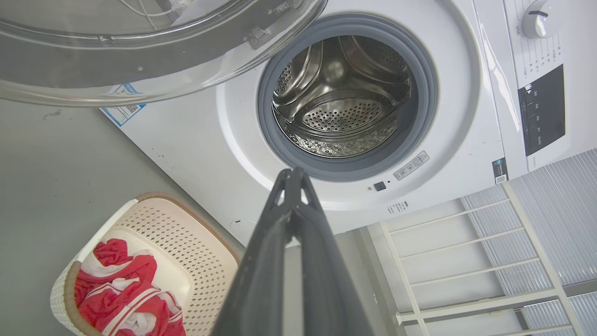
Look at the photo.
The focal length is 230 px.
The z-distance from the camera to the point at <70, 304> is 26.2 cm.
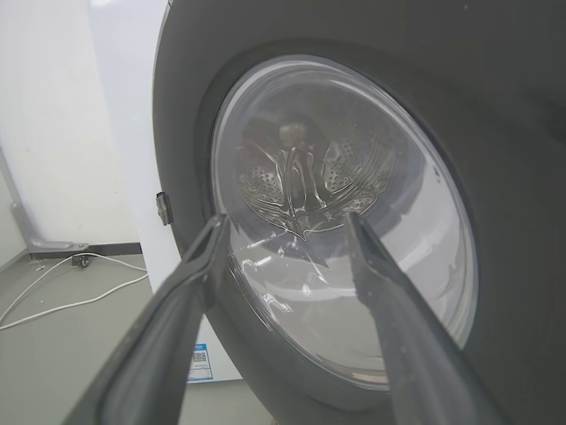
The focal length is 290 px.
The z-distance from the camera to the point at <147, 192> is 44.0 cm.
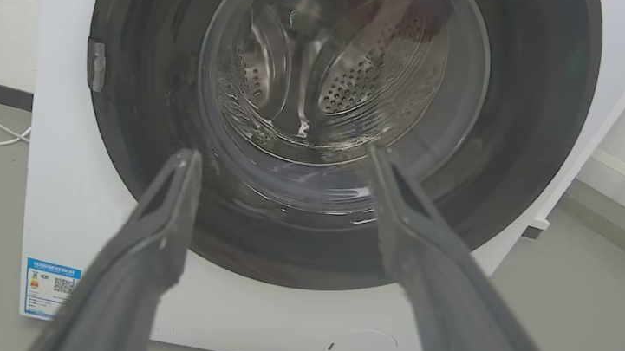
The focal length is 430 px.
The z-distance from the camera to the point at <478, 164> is 48.4 cm.
